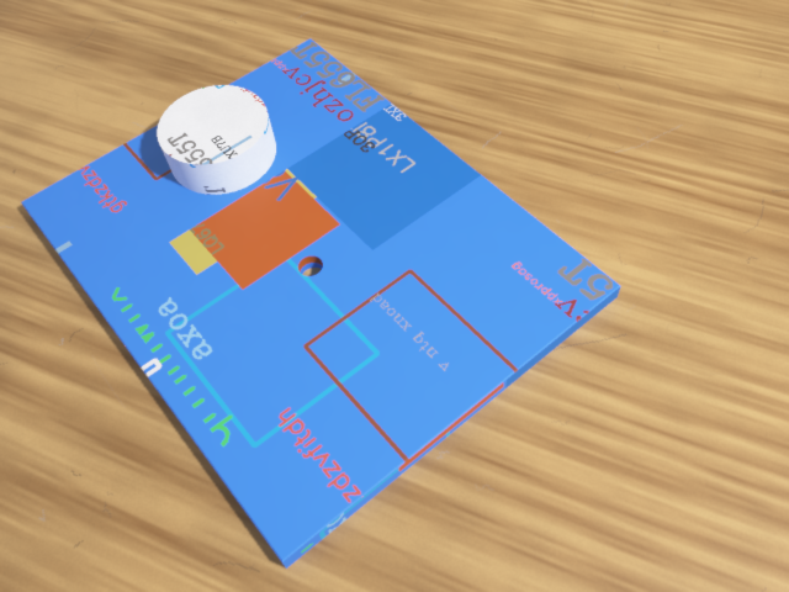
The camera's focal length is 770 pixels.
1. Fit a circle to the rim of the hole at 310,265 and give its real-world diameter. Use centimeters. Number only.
1
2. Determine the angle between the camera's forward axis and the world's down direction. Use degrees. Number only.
34
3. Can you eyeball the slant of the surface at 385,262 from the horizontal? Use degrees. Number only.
0
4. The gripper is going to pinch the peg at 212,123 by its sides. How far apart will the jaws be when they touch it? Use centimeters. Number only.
5
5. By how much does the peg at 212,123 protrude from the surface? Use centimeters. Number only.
2
